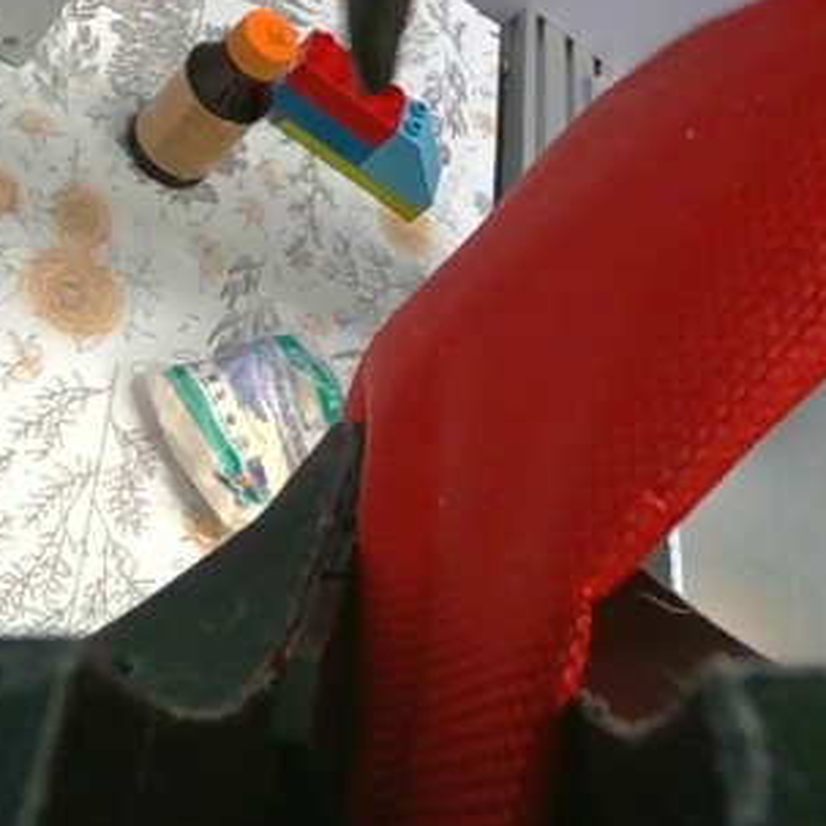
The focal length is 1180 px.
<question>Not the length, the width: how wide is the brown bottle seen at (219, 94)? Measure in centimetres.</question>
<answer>4.0 cm</answer>
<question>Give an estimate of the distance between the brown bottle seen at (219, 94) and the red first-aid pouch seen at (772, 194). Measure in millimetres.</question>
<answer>484 mm</answer>
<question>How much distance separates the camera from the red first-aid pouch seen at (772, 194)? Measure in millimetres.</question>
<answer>76 mm</answer>
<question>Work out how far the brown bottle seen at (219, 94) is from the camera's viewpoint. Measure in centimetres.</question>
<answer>53.5 cm</answer>
